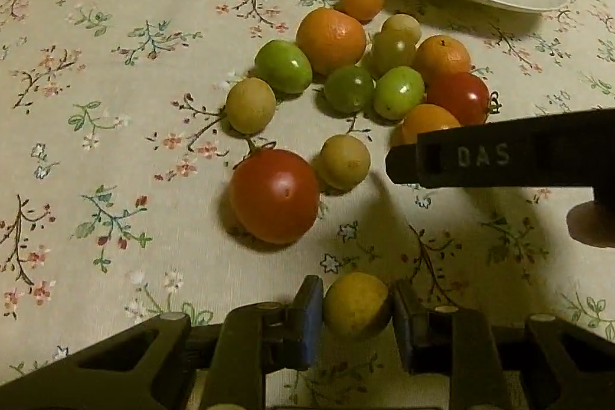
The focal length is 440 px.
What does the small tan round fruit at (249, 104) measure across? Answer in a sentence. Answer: The small tan round fruit at (249, 104) has a width of 2.7 cm.
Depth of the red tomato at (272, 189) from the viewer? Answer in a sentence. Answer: The picture puts the red tomato at (272, 189) at a depth of 17.5 cm.
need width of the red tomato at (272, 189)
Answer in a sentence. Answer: The breadth of the red tomato at (272, 189) is about 4.0 cm.
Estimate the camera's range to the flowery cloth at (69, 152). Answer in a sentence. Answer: Measured from the camera, the flowery cloth at (69, 152) is 19.0 cm away.
